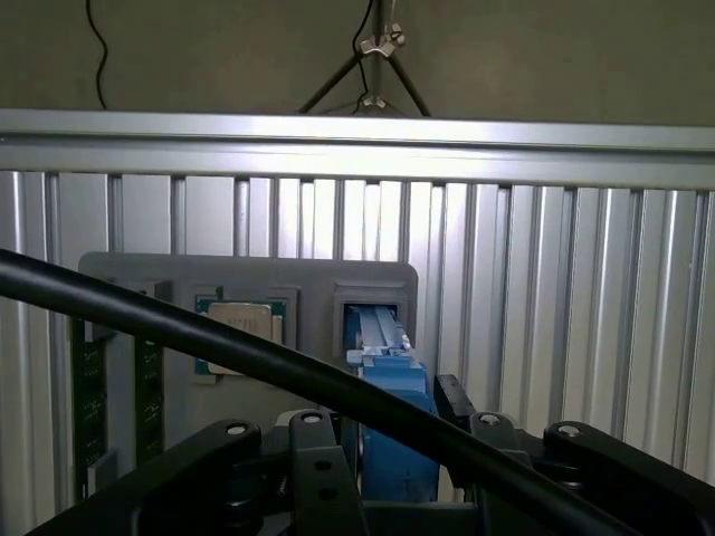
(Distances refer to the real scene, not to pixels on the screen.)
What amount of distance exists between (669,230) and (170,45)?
3.895 feet

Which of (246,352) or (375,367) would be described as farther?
(375,367)

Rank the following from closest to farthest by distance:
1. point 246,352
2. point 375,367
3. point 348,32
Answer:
point 246,352, point 375,367, point 348,32

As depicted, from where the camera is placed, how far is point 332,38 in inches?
42.92

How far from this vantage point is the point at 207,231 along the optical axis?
0.885ft

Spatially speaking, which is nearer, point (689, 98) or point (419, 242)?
point (419, 242)

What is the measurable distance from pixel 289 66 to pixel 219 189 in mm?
950

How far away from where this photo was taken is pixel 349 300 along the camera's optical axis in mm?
226

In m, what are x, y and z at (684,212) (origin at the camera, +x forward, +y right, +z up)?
(0.268, 0.202, 0.037)

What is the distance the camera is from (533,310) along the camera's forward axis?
0.272 metres

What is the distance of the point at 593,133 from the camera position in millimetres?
263

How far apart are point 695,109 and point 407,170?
4.082ft

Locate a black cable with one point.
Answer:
[225, 347]

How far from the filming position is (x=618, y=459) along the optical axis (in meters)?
0.089

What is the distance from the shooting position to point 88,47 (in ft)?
3.582

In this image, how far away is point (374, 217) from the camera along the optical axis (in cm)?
26.9

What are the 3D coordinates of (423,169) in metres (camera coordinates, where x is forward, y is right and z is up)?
(0.267, 0.041, 0.063)

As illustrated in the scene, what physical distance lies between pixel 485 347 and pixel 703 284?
0.464ft
